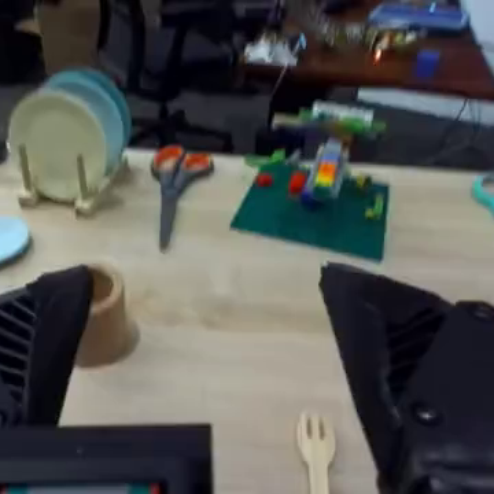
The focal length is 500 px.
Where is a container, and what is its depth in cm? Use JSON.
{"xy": [102, 314], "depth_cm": 36.1}
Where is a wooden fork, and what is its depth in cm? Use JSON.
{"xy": [316, 446], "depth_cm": 33.7}
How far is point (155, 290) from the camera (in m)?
0.461
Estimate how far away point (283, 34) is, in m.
1.385
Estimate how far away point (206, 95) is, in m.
3.191
